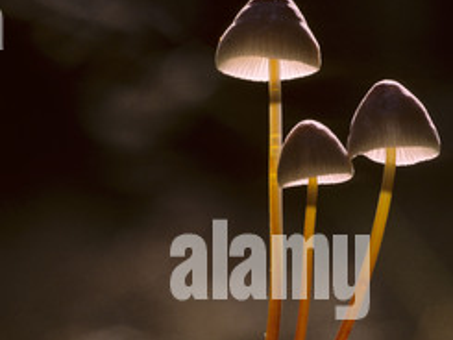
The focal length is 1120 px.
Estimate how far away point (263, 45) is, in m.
0.179
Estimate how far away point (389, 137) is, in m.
0.175
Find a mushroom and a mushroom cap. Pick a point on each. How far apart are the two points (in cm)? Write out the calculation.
Mushroom: pixel (270, 61), depth ≈ 18.9 cm
Mushroom cap: pixel (269, 41), depth ≈ 17.9 cm
Gap in the image plane ≈ 0.1 cm
Depth gap = 18.9 - 17.9 = 1.0 cm
Distance = sqrt(gap in the image plane^2 + depth gap^2) = sqrt(0.1^2 + 1.0^2) = 1.0 cm
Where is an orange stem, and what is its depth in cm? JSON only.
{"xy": [274, 289], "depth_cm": 18.3}
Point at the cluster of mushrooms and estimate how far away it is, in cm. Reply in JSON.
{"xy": [309, 165], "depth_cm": 17.5}
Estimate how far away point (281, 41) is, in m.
0.179
